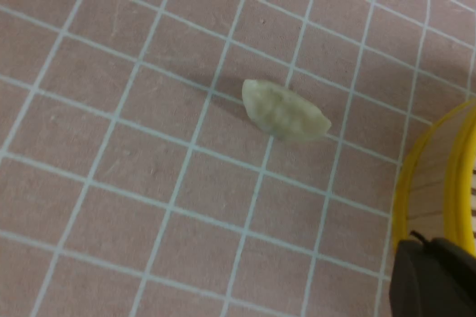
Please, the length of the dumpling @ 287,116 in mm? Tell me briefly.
62 mm end to end.
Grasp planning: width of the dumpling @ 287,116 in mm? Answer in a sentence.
I'd estimate 32 mm.
